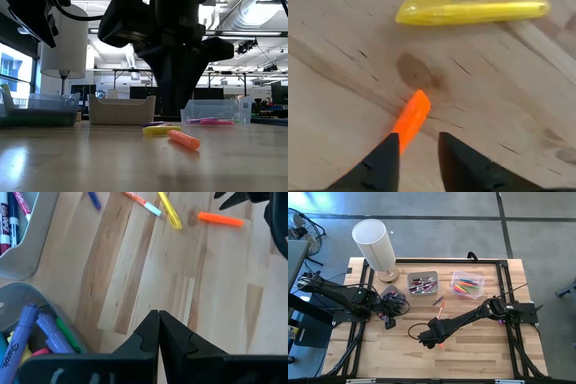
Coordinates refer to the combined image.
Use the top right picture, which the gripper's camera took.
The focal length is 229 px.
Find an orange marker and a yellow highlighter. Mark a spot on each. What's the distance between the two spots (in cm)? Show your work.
Orange marker: at (411, 116), depth ≈ 13.7 cm
Yellow highlighter: at (472, 10), depth ≈ 12.6 cm
Offset across the image ≈ 6.9 cm
Depth offset = 13.7 - 12.6 = 1.1 cm
Total distance = sqrt(offset across the image^2 + depth offset^2) = sqrt(6.9^2 + 1.1^2) = 7.0 cm
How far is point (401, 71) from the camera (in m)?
0.138
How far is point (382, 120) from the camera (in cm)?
14.4
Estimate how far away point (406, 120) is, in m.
0.137
